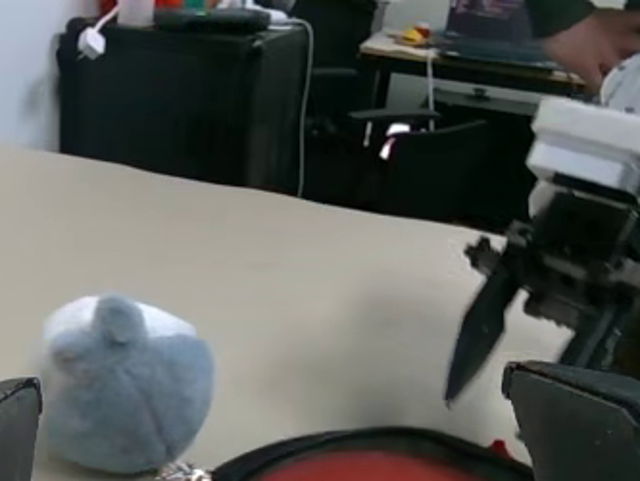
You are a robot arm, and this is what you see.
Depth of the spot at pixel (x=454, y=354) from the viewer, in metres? 0.338 meters
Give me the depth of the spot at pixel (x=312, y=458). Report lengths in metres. 0.295 meters
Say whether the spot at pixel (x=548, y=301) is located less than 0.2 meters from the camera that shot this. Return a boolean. False
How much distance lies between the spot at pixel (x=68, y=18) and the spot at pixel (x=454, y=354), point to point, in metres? 1.049 meters
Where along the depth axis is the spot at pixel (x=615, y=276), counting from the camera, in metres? 0.314 meters
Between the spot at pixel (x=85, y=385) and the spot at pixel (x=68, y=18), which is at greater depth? The spot at pixel (x=68, y=18)
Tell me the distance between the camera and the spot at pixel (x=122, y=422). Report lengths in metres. 0.266 meters
